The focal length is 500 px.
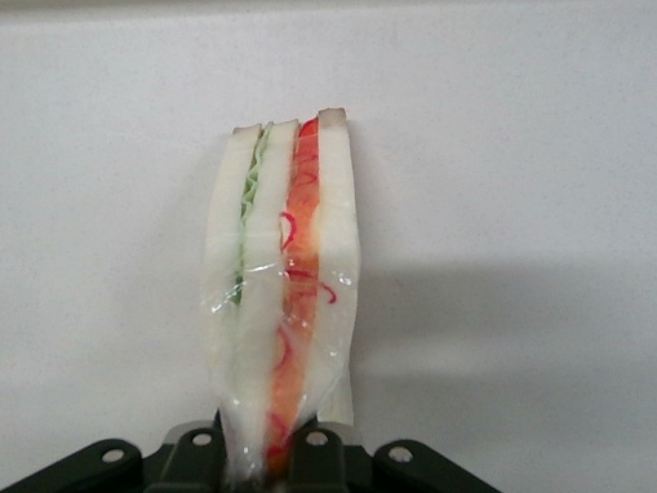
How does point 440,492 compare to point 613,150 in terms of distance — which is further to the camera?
point 613,150

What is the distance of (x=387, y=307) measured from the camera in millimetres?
221

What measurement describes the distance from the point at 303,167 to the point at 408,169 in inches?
2.58

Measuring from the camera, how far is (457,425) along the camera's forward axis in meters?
0.23

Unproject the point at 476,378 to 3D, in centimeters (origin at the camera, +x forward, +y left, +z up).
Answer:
(22.5, -6.6, -5.9)

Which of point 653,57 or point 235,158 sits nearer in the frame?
point 235,158

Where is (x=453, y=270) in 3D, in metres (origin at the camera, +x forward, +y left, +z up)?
(0.220, -0.054, -0.010)

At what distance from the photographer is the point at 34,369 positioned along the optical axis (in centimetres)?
22.1

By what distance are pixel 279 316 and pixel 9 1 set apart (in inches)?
7.19

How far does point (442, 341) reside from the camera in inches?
8.78

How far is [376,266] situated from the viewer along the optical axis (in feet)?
0.72

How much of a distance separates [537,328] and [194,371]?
0.503 feet

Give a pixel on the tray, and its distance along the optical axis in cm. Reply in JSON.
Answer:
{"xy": [541, 182], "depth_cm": 21.6}

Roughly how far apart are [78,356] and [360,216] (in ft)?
0.46

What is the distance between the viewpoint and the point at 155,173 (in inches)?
8.35

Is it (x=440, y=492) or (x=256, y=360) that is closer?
(x=440, y=492)

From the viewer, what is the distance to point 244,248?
0.471 ft

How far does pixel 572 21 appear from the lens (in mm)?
210

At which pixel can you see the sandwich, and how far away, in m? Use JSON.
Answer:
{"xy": [283, 272], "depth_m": 0.138}
